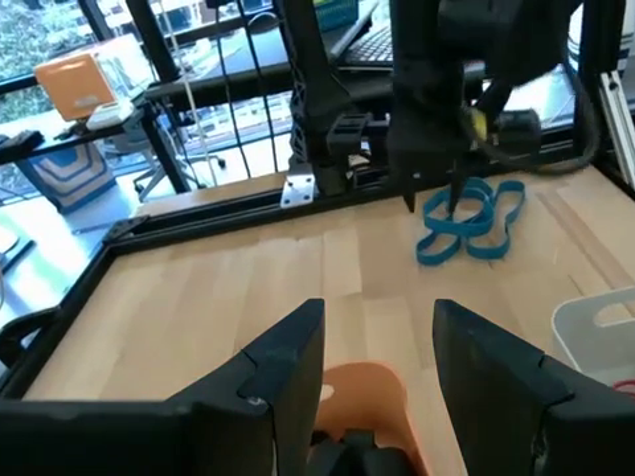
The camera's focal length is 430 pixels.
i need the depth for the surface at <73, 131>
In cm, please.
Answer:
188.2 centimeters.
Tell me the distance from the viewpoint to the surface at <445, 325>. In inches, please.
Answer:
3.7 inches.
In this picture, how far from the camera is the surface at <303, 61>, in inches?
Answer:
20.5 inches.
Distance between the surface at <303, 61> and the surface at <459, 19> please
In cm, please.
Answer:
27.7 centimeters.
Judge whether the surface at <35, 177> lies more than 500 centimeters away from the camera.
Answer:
Nope.
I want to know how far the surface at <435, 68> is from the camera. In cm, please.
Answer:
31.3 centimeters.
